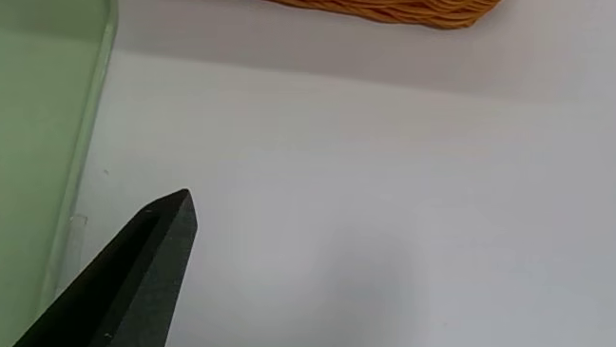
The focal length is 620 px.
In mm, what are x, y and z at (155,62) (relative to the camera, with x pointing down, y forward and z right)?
(-51, 306, -70)

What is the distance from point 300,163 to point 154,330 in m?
0.18

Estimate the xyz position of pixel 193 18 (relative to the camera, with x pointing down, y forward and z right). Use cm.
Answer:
(-7.5, 32.2, -5.5)

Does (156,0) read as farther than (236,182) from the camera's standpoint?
Yes

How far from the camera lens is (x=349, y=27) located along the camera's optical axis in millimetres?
331

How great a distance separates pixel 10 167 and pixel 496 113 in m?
0.22

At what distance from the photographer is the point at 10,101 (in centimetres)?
28.4

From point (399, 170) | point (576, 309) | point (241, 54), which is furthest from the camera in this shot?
point (241, 54)

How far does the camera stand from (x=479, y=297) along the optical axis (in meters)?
0.26

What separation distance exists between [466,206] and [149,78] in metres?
0.16

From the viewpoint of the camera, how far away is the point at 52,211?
0.850 ft

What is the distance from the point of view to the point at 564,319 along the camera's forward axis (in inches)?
10.08

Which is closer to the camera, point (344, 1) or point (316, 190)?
point (316, 190)

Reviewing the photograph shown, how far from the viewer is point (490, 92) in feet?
1.05

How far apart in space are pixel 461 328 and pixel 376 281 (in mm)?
41

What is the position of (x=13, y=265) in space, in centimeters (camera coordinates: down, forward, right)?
(3.6, 24.5, -11.1)

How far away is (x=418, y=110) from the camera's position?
0.31 meters

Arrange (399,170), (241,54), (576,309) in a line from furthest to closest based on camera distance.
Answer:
(241,54) → (399,170) → (576,309)

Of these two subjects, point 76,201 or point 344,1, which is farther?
point 344,1

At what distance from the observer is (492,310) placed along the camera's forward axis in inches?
10.05

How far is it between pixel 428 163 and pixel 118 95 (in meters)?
0.14

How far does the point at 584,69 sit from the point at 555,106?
0.116 ft

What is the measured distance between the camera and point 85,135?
275 millimetres
